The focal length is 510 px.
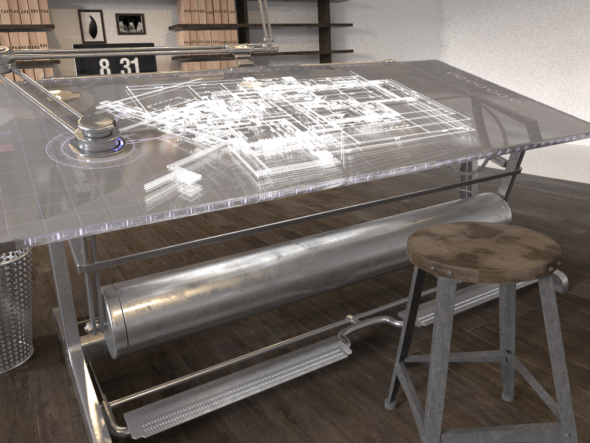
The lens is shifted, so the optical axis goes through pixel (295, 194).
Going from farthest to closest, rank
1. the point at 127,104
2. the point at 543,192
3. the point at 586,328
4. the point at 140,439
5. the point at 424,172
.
the point at 424,172
the point at 543,192
the point at 586,328
the point at 127,104
the point at 140,439

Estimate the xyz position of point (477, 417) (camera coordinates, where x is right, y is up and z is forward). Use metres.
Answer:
(0.48, -0.58, 1.33)

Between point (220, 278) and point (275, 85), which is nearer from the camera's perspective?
point (220, 278)

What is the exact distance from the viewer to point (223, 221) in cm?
319

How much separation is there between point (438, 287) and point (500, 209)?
1.14m

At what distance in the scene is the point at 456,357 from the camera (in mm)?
1328

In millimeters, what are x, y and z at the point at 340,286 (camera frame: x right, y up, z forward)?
(152, -306, 1697)

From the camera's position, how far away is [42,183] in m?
1.14

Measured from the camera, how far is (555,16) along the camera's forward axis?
5219mm

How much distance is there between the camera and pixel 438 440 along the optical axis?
1.05 m

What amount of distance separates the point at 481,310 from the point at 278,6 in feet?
14.0

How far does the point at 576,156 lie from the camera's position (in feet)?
15.3

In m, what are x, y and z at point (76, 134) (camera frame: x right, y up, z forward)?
(-0.55, 0.15, 1.29)

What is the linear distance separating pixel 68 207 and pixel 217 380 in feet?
2.14

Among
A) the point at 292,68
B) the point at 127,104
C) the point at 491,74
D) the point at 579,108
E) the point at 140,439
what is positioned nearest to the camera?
the point at 140,439

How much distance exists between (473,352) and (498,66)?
527 cm

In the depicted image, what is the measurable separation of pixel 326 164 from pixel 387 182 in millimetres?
2689

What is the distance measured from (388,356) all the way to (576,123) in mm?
1150

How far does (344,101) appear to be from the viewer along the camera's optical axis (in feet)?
6.09

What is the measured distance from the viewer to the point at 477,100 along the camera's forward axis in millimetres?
2058

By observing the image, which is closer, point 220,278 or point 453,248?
point 453,248

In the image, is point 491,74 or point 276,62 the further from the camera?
point 491,74

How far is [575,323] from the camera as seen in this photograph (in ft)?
5.81
